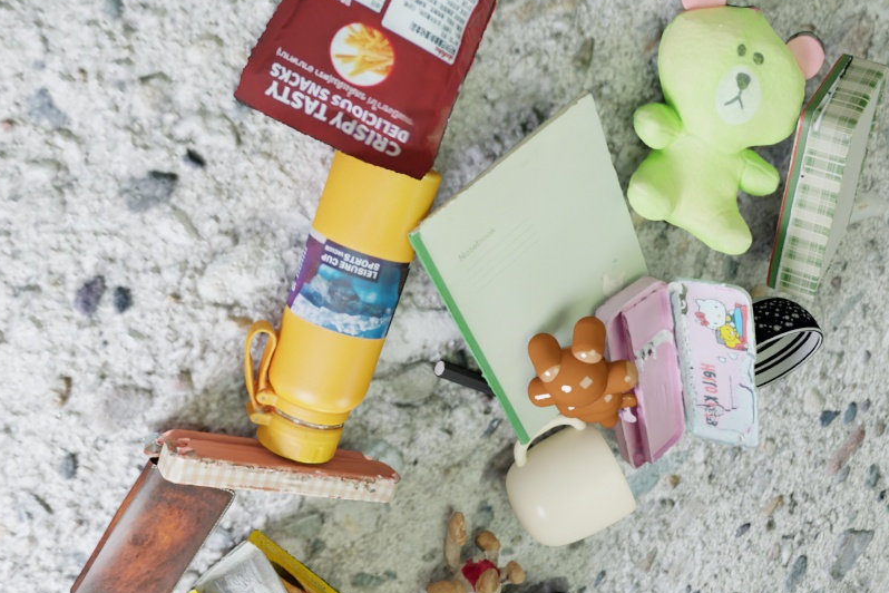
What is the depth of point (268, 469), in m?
0.757
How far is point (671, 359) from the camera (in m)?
0.897
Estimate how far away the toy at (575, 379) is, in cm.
86.1
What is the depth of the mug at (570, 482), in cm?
93.1
